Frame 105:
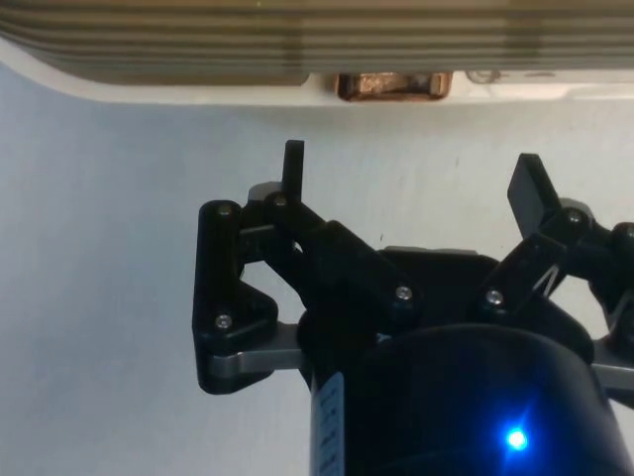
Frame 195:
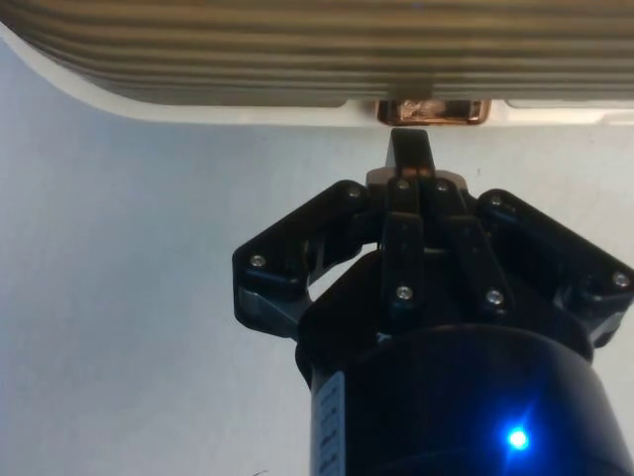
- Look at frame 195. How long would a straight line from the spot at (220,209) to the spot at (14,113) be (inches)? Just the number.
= 5.7
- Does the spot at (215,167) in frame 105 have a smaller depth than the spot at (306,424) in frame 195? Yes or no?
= yes
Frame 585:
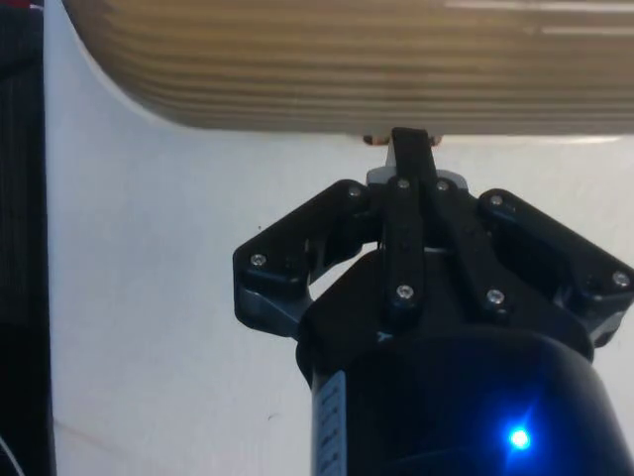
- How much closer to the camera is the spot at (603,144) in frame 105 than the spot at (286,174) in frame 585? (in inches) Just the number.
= 4.1
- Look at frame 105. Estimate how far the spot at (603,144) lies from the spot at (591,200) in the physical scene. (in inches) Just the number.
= 1.5
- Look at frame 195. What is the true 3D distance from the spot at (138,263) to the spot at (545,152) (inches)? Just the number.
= 11.6
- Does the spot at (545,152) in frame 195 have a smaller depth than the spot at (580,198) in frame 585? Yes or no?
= yes
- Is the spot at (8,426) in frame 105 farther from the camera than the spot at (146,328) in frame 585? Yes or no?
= no
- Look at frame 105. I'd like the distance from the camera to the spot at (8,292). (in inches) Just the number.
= 16.9
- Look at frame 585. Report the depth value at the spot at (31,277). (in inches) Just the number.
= 54.0
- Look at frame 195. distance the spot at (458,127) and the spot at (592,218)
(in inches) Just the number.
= 4.7
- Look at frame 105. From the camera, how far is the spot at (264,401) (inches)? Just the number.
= 18.6
